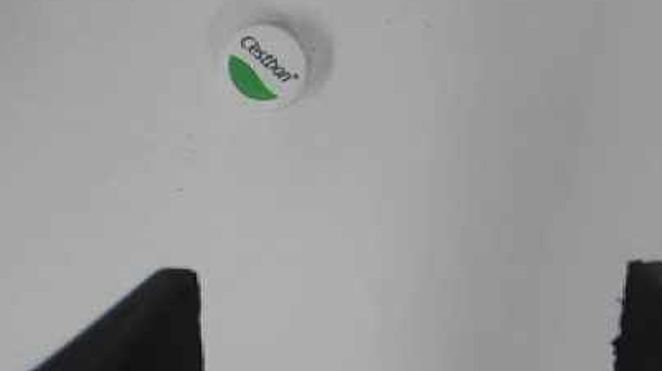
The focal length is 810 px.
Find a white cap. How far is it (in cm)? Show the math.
Pixel: (261, 61)
Edge pixels: (241, 31), (289, 103)
Span in pixels = √((289 − 241)² + (103 − 31)²) = 87 px
Real span ≈ 3.0 cm
Depth = focal length × real span ÷ span in pixels = 810 × 3.0 ÷ 87 = 27.9 cm
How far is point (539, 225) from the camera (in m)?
0.309
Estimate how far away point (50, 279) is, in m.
0.295
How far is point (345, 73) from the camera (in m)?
0.298
